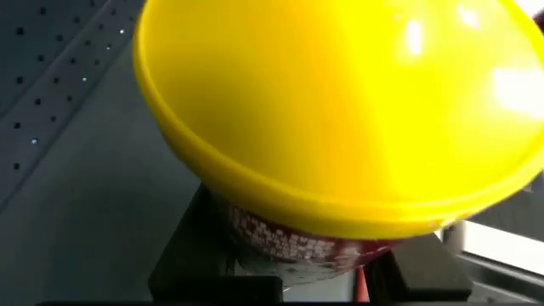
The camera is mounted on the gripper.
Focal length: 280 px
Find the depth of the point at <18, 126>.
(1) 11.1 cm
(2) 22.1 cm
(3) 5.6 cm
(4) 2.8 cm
(2) 22.1 cm

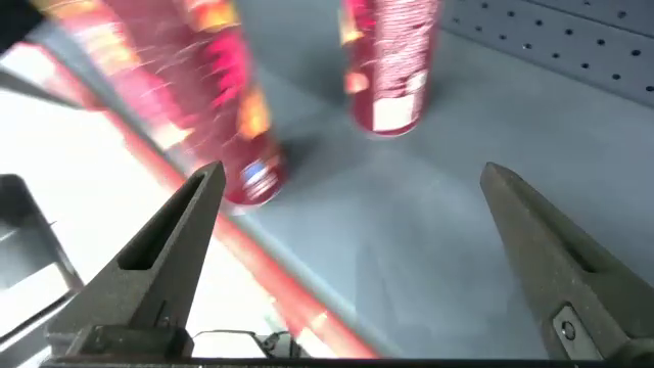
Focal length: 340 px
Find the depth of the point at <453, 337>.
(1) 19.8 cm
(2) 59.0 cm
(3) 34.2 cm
(1) 19.8 cm

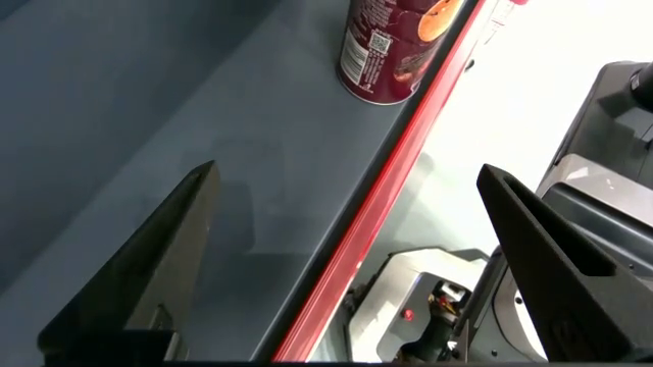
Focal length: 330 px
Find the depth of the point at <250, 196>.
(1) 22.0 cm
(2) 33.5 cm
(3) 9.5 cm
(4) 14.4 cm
(1) 22.0 cm

